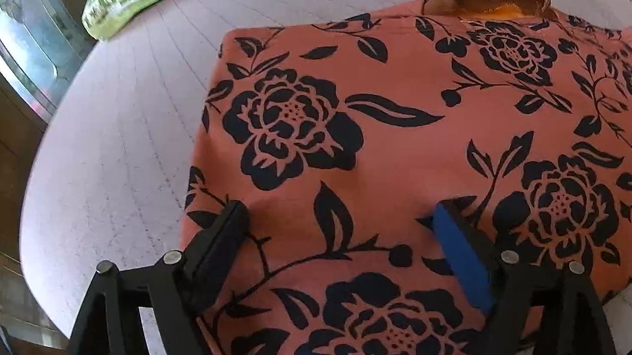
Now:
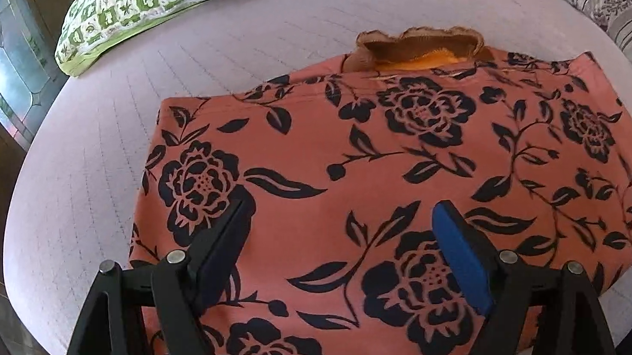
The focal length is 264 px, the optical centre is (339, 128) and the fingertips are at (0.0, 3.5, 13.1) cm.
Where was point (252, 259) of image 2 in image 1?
[365, 197]
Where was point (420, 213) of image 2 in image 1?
[535, 143]
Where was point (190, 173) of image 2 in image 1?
[272, 102]
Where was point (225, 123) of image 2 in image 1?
[309, 50]
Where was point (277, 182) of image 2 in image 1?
[387, 108]
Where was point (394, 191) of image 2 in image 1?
[508, 120]
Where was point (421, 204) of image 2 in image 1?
[534, 134]
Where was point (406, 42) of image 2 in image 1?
out of view
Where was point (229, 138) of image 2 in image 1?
[318, 64]
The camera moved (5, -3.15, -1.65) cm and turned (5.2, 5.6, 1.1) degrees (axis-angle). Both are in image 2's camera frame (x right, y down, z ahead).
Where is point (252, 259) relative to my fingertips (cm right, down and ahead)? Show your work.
In image 1: (365, 197)
Lens distortion: too large to triangulate
Depth by eye ~ 12.9 cm
Right of the camera ~ -4.9 cm
Down from the camera ~ 7.4 cm
From the fingertips = (right, down, depth) - fingertips = (-4.9, 7.4, 12.9) - (0.0, 3.5, 13.1) = (-4.9, 3.9, -0.2) cm
Would closing now pinch that exact spot? no
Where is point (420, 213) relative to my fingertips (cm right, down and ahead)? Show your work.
In image 1: (535, 143)
Lens distortion: too large to triangulate
Depth by eye ~ 14.0 cm
Right of the camera ~ 4.6 cm
Down from the camera ~ 4.8 cm
From the fingertips = (right, down, depth) - fingertips = (4.6, 4.8, 14.0) - (0.0, 3.5, 13.1) = (4.6, 1.3, 0.9) cm
Would closing now pinch that exact spot? maybe
